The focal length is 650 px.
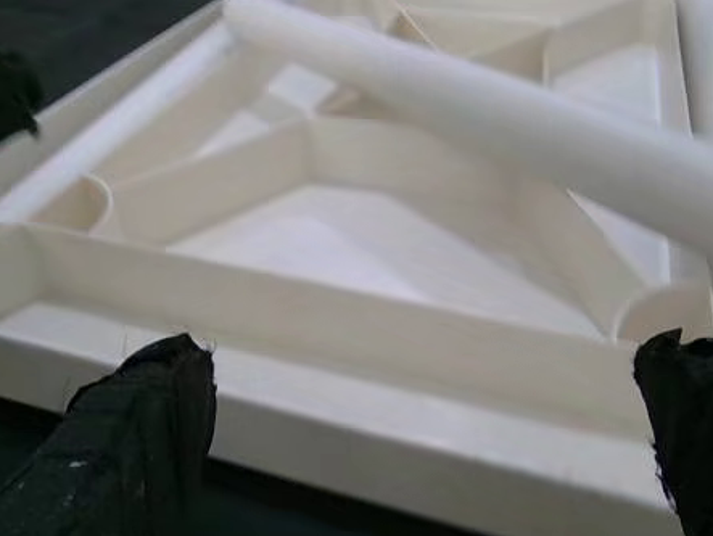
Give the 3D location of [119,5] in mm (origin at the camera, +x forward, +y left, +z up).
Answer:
(489, 174, 192)

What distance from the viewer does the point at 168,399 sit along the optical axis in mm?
83

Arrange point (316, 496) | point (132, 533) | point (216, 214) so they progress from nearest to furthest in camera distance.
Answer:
point (132, 533) < point (316, 496) < point (216, 214)

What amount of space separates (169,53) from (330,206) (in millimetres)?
136

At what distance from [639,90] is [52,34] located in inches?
14.57

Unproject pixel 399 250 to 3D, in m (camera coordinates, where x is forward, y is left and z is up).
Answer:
(0.243, -0.016, 0.006)

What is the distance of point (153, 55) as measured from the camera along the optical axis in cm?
32.7

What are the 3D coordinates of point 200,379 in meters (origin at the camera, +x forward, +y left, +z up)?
(0.098, 0.023, -0.017)

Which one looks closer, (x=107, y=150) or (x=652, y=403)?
(x=652, y=403)

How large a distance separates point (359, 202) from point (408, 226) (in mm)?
25

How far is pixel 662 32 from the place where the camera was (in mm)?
386

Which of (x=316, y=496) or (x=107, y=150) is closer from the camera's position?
(x=316, y=496)

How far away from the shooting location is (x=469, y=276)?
230 mm

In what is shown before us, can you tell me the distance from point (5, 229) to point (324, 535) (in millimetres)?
139

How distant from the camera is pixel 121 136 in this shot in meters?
0.277

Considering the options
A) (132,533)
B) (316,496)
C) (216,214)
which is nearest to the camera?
(132,533)

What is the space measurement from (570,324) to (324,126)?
0.130 m

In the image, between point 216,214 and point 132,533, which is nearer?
point 132,533

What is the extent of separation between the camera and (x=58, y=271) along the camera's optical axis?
0.211 m

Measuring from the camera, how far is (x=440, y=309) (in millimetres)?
170

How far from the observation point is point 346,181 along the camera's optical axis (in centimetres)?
27.9

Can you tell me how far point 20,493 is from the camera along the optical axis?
0.064m

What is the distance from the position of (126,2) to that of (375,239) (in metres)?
0.353
